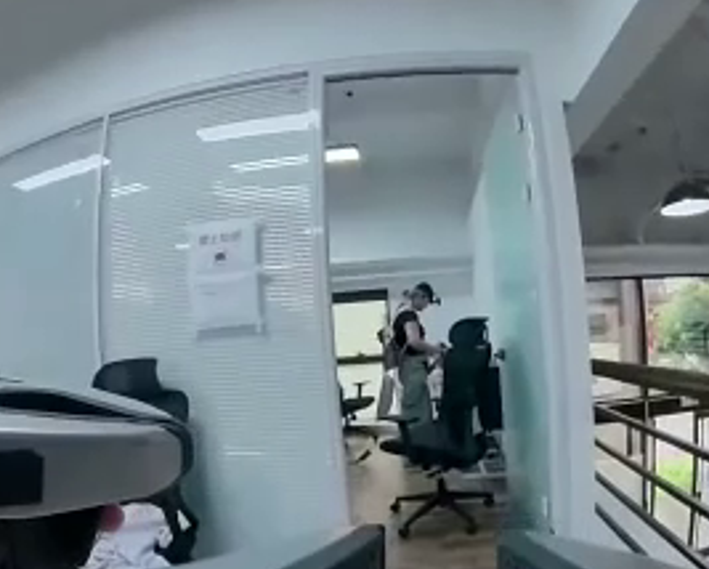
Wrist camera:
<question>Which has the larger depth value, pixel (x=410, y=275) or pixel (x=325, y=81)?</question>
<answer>pixel (x=410, y=275)</answer>
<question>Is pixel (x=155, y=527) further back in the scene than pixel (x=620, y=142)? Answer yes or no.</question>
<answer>no</answer>
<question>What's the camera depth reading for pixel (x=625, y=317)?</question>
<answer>4.52 m</answer>
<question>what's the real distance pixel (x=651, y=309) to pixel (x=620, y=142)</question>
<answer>2.40 m</answer>
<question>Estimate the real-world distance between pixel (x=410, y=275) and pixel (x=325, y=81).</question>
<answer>3.03 m</answer>
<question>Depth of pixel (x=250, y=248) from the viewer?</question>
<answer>1.75 m</answer>
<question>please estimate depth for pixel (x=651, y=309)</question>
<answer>4.50 m</answer>
